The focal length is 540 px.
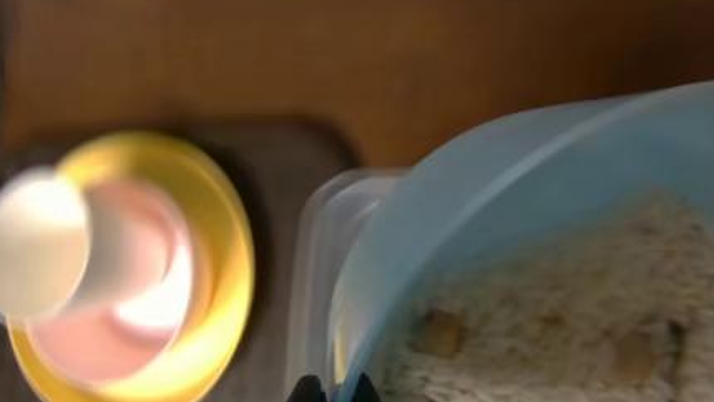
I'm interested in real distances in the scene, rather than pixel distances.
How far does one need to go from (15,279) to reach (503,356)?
261mm

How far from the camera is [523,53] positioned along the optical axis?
1.034ft

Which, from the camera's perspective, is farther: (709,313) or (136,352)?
(136,352)

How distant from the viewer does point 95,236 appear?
0.871 ft

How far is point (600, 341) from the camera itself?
0.411 feet

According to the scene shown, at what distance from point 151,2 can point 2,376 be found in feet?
0.958

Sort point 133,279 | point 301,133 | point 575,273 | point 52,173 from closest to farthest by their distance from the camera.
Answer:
point 575,273 < point 133,279 < point 301,133 < point 52,173

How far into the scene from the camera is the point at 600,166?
0.114 meters

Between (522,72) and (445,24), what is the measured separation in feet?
0.180

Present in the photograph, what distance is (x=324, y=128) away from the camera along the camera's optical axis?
339mm

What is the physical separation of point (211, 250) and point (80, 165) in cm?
11.4

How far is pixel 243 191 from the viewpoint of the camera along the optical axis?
345 mm

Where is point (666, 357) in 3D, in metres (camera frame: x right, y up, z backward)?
(0.072, -0.037, -0.128)

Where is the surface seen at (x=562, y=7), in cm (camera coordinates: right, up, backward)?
(11.5, 10.9, -31.4)

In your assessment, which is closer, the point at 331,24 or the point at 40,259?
the point at 40,259

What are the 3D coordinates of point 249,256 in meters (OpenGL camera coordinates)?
(-0.066, -0.034, -0.325)

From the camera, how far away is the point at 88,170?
1.162 ft

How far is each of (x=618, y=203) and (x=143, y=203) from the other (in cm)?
26.1

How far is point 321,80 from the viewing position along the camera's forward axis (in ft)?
1.133

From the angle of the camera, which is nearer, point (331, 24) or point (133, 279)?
point (133, 279)

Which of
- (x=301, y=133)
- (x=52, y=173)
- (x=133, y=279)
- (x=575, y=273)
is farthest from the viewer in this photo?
(x=52, y=173)

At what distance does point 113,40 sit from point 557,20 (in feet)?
1.000

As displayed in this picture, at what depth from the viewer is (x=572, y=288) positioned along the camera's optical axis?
12.3cm
